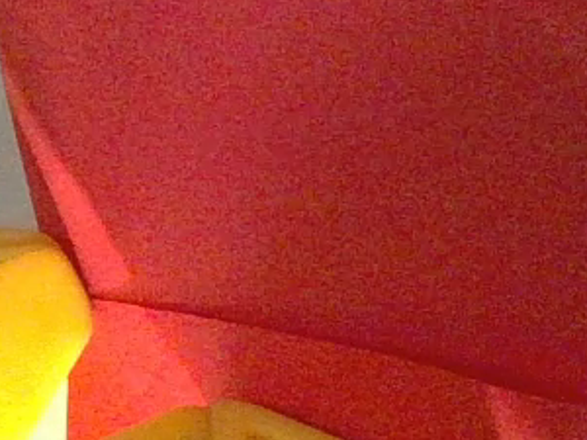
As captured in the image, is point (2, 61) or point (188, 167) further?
point (2, 61)

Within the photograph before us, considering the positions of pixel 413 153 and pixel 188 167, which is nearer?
pixel 413 153

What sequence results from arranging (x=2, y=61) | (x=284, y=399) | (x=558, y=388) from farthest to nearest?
1. (x=2, y=61)
2. (x=284, y=399)
3. (x=558, y=388)

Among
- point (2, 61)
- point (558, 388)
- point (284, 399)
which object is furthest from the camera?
point (2, 61)

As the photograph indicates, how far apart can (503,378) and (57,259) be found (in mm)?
67

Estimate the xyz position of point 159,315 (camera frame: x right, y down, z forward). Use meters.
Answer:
(-0.018, 0.013, 0.101)

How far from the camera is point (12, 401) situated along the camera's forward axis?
10.1cm

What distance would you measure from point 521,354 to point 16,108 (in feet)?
0.27

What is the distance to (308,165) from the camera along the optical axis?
0.08m

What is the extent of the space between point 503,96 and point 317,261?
2.6 centimetres

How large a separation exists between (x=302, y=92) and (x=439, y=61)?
1.6 cm

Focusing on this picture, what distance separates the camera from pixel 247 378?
9.1 centimetres

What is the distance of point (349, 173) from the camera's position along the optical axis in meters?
0.08

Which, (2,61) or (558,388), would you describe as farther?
(2,61)

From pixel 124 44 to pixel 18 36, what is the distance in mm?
26

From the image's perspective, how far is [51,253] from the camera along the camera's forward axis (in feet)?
0.36

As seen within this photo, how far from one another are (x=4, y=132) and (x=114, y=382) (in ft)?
0.15

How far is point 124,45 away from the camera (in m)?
0.10

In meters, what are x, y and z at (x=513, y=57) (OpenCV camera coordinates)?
(0.017, -0.013, 0.062)

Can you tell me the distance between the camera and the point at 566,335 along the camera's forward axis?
0.213ft

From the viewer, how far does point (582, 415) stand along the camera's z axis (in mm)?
66

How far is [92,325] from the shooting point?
115 mm

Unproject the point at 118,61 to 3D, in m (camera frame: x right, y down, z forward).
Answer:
(-0.022, -0.020, 0.096)
